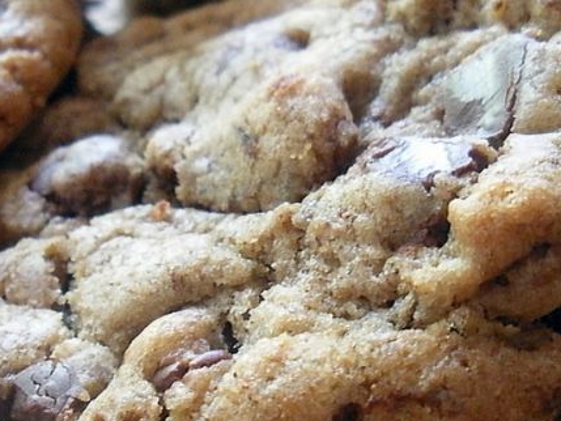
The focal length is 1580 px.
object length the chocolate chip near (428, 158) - 11 millimeters
